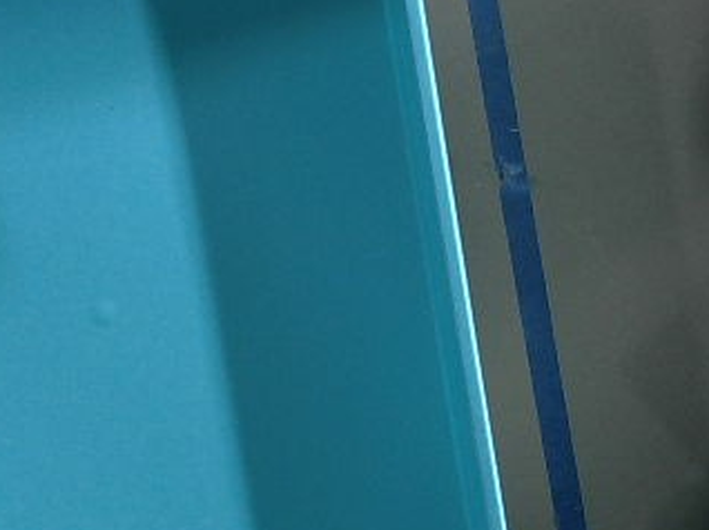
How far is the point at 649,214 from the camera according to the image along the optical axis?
13.53 inches

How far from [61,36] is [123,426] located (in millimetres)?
135

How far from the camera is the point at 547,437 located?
35.7 centimetres

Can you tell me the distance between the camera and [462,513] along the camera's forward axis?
363mm

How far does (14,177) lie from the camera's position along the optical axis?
0.358m

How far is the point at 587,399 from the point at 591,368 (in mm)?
11

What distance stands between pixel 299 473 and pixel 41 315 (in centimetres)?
10.5

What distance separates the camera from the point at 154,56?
0.349 m

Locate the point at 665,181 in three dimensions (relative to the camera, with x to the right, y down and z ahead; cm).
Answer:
(10.4, -2.8, 34.2)

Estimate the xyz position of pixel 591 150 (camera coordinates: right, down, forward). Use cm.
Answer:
(7.9, -3.8, 34.3)

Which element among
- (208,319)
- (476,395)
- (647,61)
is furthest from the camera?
(208,319)

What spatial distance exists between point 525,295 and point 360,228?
60 millimetres

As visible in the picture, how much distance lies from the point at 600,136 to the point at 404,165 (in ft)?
0.218

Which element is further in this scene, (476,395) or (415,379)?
(415,379)

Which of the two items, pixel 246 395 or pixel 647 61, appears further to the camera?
pixel 246 395

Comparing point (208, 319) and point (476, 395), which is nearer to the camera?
point (476, 395)

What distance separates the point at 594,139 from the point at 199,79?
0.440 ft

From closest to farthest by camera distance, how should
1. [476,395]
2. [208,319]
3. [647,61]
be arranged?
[476,395]
[647,61]
[208,319]

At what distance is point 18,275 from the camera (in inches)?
14.29

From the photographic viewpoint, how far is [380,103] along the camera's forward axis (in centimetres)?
34.6

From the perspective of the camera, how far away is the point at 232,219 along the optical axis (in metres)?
0.355

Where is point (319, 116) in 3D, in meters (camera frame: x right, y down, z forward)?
(-0.012, -0.050, 0.348)

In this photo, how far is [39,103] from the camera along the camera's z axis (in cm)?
35.4
